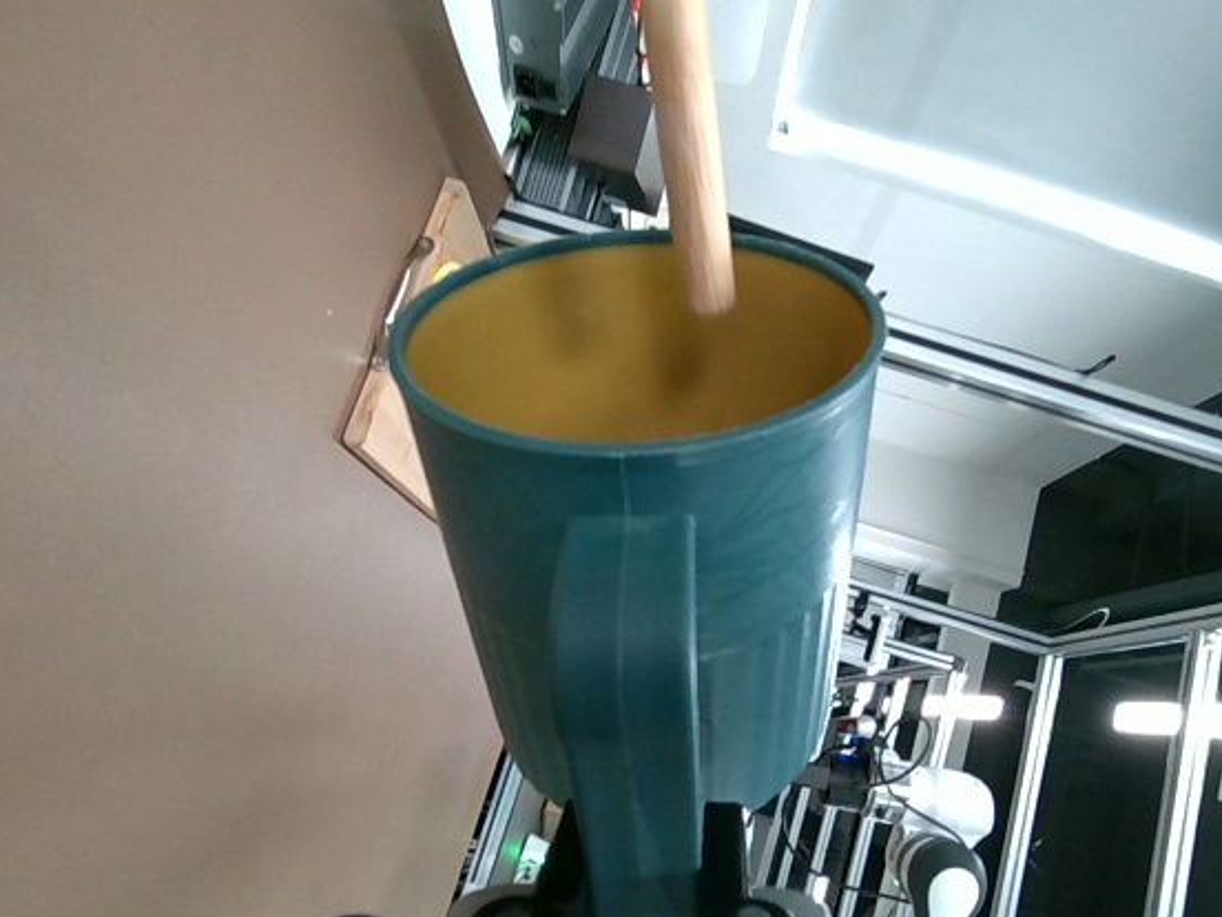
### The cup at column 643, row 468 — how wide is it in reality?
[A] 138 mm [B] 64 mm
[B] 64 mm

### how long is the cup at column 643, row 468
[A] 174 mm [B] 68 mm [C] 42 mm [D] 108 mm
[D] 108 mm

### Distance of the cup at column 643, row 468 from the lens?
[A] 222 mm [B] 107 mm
[B] 107 mm

